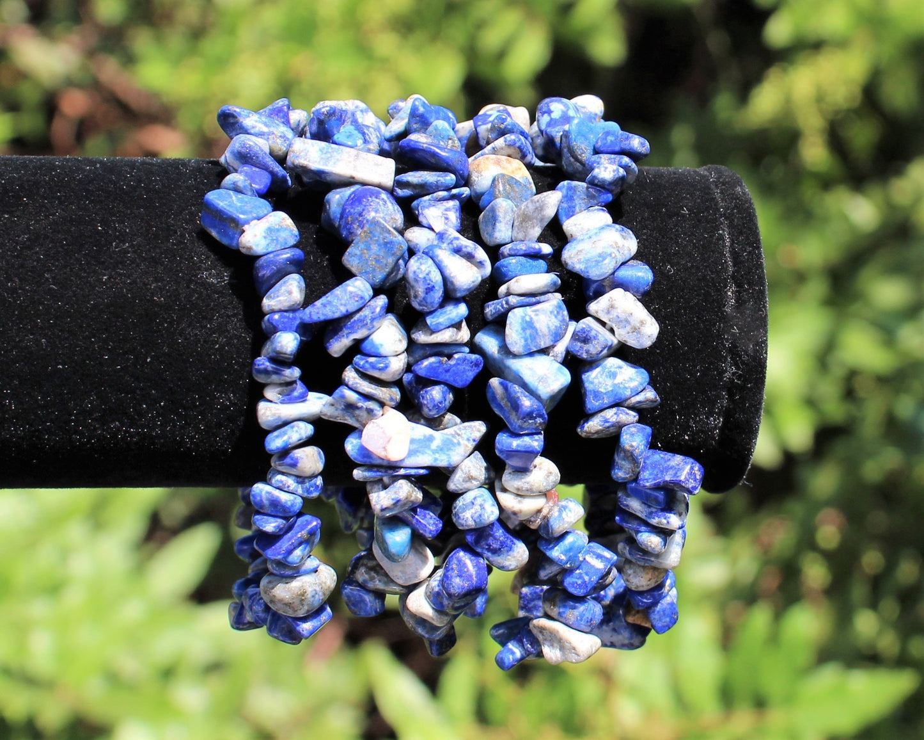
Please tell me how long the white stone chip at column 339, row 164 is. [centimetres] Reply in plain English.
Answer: At full length, the white stone chip at column 339, row 164 measures close to 1.5 centimetres.
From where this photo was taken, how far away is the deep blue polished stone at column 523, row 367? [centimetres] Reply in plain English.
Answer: From the viewpoint of this photo, the deep blue polished stone at column 523, row 367 is 17.1 centimetres away.
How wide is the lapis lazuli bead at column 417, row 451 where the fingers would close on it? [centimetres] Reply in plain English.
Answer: The estimated width of the lapis lazuli bead at column 417, row 451 is 0.6 centimetres.
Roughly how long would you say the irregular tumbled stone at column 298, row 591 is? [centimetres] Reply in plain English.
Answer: At its longest, the irregular tumbled stone at column 298, row 591 measures roughly 1.0 centimetres.
